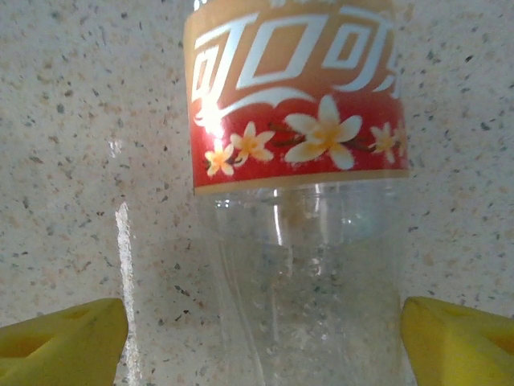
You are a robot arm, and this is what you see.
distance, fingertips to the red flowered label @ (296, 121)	5.8 cm.
